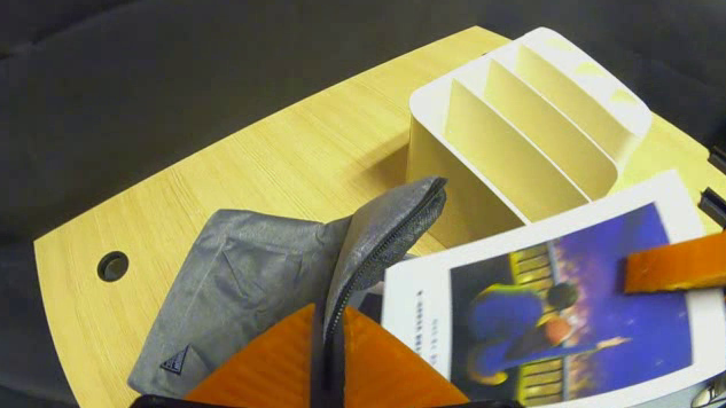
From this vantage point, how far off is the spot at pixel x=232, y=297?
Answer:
0.393 m.
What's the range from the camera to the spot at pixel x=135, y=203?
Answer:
0.518 m.
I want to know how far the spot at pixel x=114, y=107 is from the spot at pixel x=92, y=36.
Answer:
0.127 m.
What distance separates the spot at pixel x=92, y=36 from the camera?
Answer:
0.284 m.
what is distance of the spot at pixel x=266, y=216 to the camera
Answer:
0.475 m.
